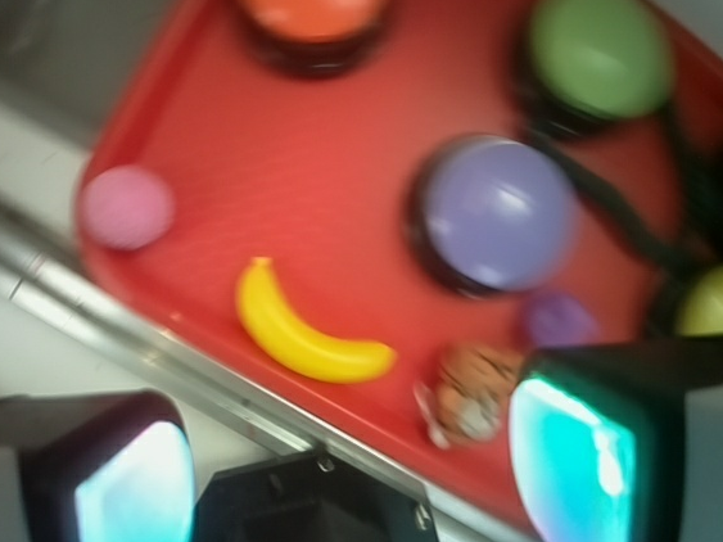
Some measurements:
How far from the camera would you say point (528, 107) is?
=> 25.4 centimeters
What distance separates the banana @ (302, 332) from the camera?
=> 22.7 centimeters
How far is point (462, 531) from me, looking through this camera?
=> 25.1 centimeters
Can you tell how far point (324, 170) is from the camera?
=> 24.5 centimeters
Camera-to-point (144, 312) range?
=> 22.4 centimeters
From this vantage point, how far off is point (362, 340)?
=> 24.8 centimeters
